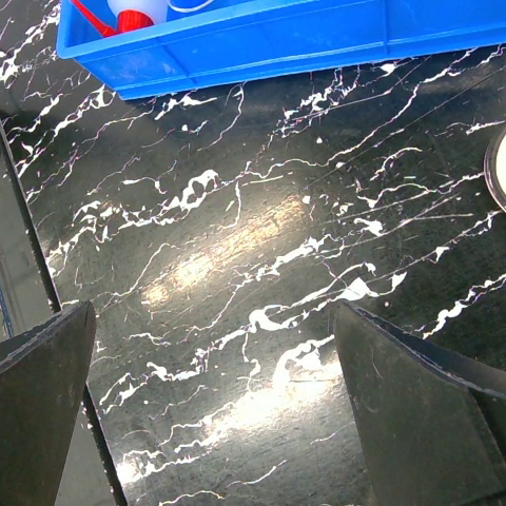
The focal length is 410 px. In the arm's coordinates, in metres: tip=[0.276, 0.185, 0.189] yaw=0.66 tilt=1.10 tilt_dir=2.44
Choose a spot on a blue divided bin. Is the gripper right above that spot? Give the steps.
Blue divided bin: pixel (252, 39)
Going straight down, the gripper lands at: (305, 324)
Error right in the picture ≈ -0.018 m
Error up in the picture ≈ 0.207 m
Picture right, in the arm's axes = (cos(yaw), sin(yaw)) = (cos(0.66), sin(0.66)) = (0.790, 0.613)
Picture up, in the arm's axes = (-sin(yaw), cos(yaw)) = (-0.613, 0.790)
Move = error right × picture right + error up × picture up = -0.018 × (0.790, 0.613) + 0.207 × (-0.613, 0.790) = (-0.141, 0.152) m
Target = tip + move = (0.276, 0.185) + (-0.141, 0.152) = (0.135, 0.337) m
Length of the move = √((-0.141)² + 0.152²) = 0.207 m
Lined up (within 0.02 m)? 0.207 ≥ 0.02, so no
